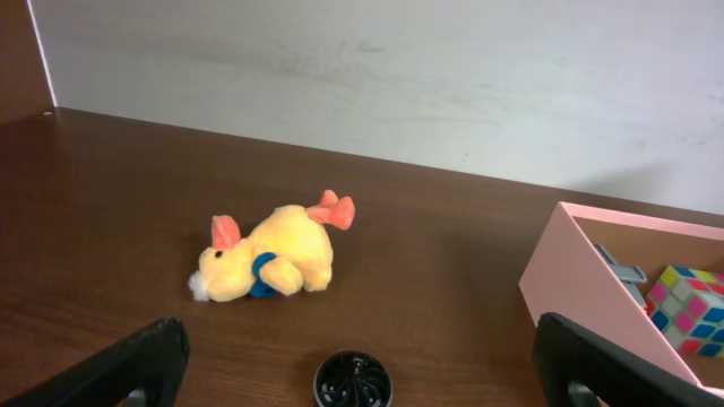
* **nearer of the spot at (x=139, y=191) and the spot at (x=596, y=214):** The spot at (x=596, y=214)
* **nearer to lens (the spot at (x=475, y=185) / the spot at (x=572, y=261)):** The spot at (x=572, y=261)
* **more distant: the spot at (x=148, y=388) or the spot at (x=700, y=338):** The spot at (x=700, y=338)
